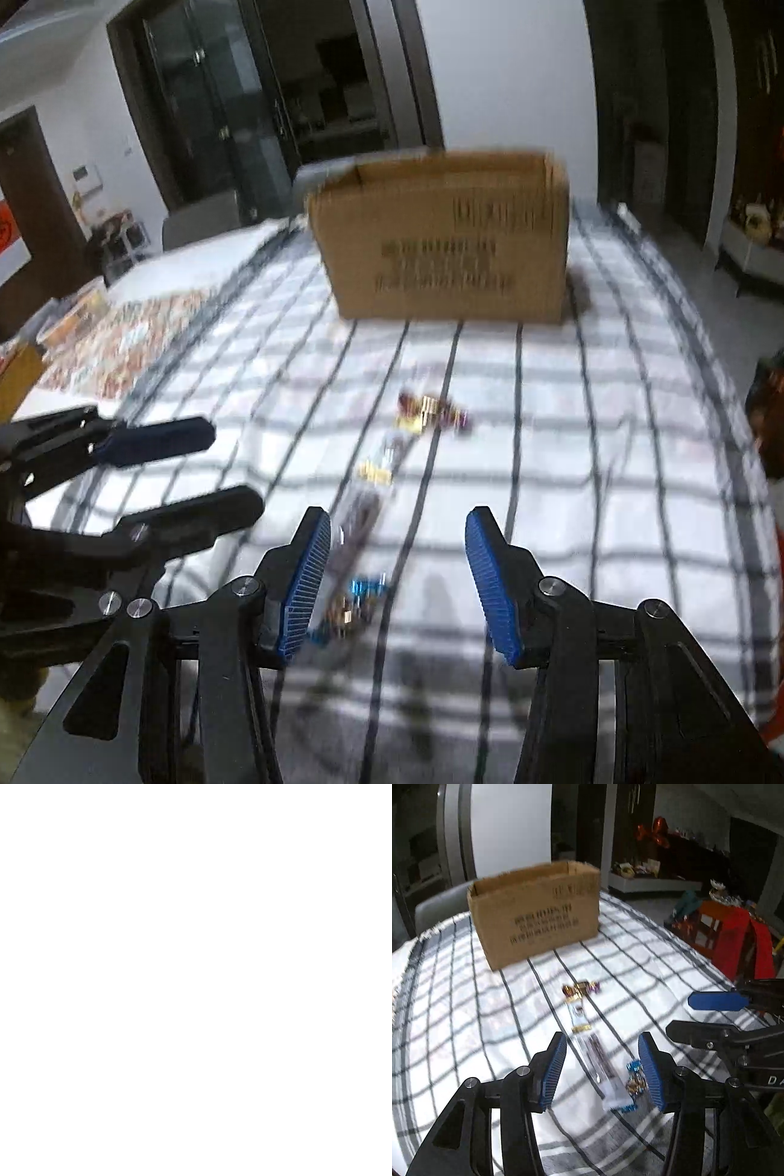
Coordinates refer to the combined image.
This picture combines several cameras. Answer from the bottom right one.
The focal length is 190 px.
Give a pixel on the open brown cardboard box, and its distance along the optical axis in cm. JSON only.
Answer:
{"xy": [535, 910], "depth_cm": 28.5}

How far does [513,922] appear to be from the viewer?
279 millimetres

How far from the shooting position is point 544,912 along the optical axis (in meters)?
0.295

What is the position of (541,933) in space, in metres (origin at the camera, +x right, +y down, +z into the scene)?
(-0.086, -0.085, 0.321)

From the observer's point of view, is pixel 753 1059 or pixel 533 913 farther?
pixel 533 913

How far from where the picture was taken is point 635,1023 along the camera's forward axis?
248 millimetres

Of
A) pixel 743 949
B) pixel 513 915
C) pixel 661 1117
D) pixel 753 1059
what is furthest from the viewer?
pixel 743 949

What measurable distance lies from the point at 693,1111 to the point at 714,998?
11.8 cm

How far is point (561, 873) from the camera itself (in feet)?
1.274

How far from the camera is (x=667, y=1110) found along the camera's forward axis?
58mm

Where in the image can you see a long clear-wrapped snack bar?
[601, 1063]

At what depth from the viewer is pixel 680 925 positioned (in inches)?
21.82

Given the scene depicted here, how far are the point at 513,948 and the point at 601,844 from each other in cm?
275.8

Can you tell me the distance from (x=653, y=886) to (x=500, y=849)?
2086 mm

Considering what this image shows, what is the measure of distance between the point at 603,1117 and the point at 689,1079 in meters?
0.144

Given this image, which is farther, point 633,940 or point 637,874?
point 637,874

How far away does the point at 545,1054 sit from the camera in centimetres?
9.2

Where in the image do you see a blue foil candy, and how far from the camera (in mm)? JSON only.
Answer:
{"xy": [633, 1069], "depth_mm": 186}

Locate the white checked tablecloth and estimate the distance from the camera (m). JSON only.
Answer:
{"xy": [453, 995], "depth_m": 0.282}

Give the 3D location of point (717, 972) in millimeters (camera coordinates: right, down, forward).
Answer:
(271, -19, 322)

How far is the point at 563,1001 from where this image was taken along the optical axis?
27.6 centimetres
